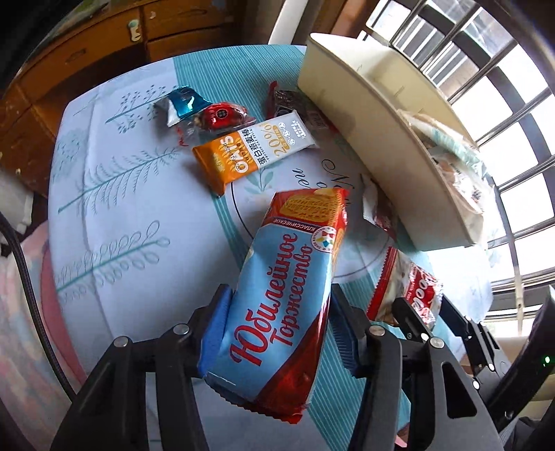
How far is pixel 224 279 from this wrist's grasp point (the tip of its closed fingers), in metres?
0.066

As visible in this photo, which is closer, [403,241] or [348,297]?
[348,297]

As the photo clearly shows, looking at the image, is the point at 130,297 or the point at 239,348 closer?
the point at 239,348

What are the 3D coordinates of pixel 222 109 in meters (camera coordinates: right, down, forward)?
(-0.055, -0.128, 0.187)

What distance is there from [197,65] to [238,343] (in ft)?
1.179

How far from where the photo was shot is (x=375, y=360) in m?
0.063

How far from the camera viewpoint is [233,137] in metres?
0.186

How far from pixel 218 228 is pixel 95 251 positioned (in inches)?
5.25

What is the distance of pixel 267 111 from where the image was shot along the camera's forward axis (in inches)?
9.17

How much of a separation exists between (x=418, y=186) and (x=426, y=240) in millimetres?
72

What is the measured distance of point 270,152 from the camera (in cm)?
19.9

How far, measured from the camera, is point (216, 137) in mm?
207

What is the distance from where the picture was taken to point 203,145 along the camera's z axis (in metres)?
0.182

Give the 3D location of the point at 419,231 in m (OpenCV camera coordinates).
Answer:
(0.177, -0.004, 0.220)

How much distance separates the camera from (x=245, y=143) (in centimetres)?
19.0

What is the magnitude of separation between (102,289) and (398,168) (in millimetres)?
333

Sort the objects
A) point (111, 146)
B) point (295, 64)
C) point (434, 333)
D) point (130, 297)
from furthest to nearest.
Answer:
point (295, 64) > point (434, 333) > point (111, 146) > point (130, 297)

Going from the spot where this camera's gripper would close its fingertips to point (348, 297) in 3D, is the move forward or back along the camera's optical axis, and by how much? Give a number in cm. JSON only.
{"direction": "forward", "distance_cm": 6.7}

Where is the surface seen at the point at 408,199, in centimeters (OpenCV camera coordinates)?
(15.5, -4.2, 21.4)

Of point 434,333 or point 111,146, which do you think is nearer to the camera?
point 111,146

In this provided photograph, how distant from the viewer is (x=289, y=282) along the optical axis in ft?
0.366

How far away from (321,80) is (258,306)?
0.874 ft

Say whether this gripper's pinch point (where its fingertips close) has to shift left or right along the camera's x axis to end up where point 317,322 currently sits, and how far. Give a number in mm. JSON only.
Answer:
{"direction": "right", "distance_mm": 20}

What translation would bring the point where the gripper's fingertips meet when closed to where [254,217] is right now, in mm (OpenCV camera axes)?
(-20, -51, 67)

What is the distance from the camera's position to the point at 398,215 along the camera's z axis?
0.239m

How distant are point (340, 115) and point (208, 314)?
0.858 feet

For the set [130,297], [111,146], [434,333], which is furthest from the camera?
[434,333]
